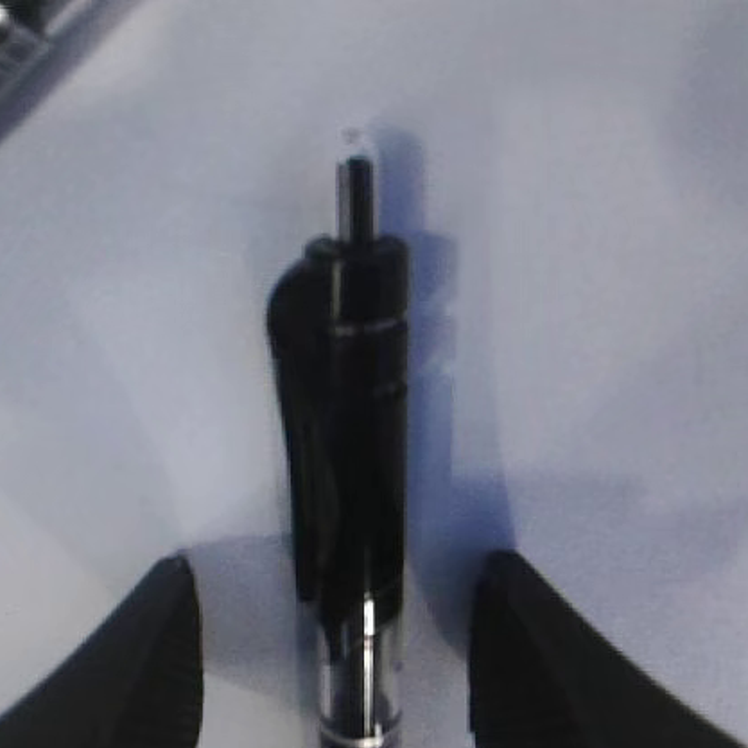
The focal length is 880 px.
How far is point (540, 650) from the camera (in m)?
0.091
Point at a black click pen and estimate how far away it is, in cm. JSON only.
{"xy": [345, 539], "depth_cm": 10.5}
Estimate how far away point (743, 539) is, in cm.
11.3
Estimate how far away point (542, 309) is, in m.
0.103
